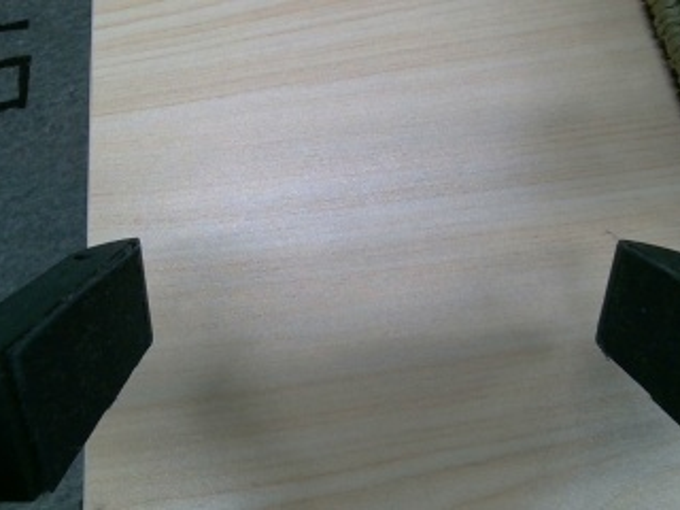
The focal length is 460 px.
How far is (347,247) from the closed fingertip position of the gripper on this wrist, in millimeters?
11

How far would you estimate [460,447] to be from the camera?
0.340ft

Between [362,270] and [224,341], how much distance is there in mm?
38

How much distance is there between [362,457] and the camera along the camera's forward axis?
0.342 feet

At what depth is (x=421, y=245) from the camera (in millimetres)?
117

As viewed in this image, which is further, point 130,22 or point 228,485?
point 130,22

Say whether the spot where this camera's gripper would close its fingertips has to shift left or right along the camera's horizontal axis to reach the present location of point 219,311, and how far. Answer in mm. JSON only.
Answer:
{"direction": "left", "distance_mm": 40}

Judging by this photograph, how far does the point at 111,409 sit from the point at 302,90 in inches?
3.81

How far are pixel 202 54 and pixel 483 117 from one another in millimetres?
84

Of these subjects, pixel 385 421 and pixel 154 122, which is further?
pixel 154 122

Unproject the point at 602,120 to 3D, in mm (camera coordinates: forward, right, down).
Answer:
(124, 71, -37)

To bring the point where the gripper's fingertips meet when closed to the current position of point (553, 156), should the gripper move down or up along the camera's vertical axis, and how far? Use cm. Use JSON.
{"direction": "up", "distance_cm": 2.8}

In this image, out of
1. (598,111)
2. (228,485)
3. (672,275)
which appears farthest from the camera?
(598,111)

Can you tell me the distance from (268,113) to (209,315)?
0.058 meters

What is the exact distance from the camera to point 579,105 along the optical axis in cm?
12.5

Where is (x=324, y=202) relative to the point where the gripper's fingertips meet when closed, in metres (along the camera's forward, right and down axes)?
(0.010, -0.015, -0.016)

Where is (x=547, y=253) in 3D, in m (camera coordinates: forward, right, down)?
(0.115, 0.052, 0.000)

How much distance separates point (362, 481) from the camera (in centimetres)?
10.3

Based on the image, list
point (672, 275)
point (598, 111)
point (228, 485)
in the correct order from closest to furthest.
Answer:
point (672, 275), point (228, 485), point (598, 111)

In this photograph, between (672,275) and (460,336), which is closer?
(672,275)

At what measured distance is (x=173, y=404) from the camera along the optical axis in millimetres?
110

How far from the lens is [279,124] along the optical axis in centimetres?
12.9

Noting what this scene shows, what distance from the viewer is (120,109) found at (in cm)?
13.3

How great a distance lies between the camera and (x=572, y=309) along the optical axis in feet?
0.363

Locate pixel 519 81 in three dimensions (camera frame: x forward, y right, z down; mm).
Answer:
(128, 50, -48)

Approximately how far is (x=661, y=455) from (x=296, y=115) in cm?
12.1

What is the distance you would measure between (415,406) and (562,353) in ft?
0.121
